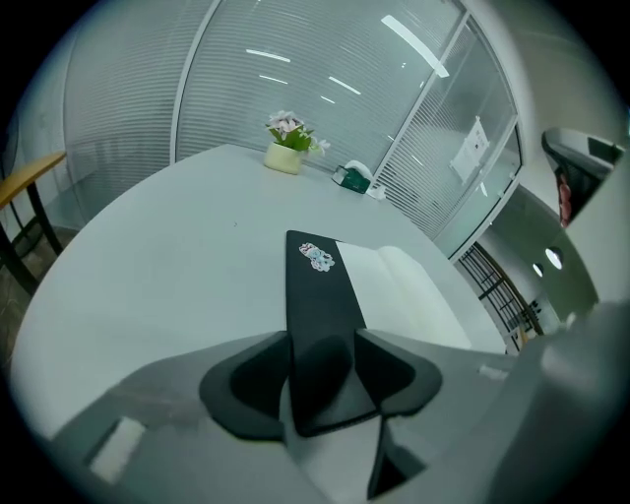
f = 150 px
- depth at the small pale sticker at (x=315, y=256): 0.18 m
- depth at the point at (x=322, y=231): 0.24 m
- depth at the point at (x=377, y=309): 0.15 m
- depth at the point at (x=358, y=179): 0.59 m
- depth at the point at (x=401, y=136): 0.61 m
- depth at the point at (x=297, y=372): 0.09 m
